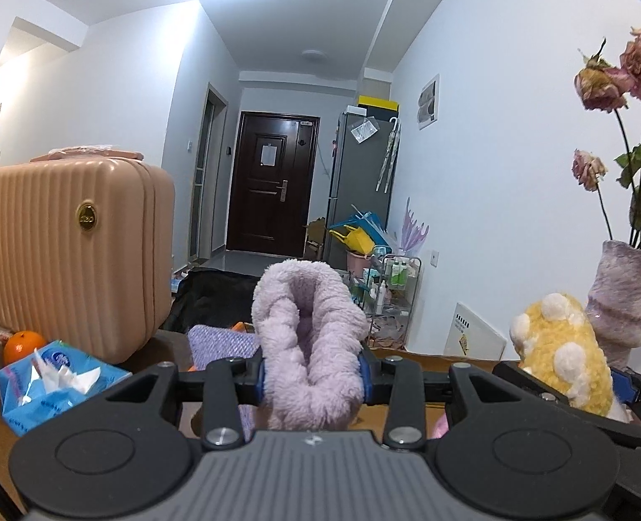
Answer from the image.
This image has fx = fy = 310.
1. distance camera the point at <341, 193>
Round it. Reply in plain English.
Along the camera's viewing axis, the point at <341, 193> is 111 inches out.
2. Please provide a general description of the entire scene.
A black gripper in the foreground is positioned around a fluffy lavender item, with a pink ribbed suitcase and a blue tissue pack on the left. On the right are a yellow and white plush toy and a vase of dried-looking flowers. In the background, a grey refrigerator and a small rack of bottles stand near a dark brown door.
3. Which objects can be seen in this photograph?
The visible objects include a pink suitcase, an orange fruit, a blue pack of tissues, a fluffy lavender item, a yellow and white plush toy, and a vase of dried-looking flowers.
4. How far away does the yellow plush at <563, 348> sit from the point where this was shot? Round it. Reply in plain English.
The z-distance from the camera to the yellow plush at <563, 348> is 4 inches.
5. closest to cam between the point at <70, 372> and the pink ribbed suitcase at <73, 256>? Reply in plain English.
Of the two, the point at <70, 372> and the pink ribbed suitcase at <73, 256>, the one nearest the camera is the point at <70, 372>.
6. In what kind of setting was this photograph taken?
The photograph was taken inside a home with white walls, looking toward a dark brown door.
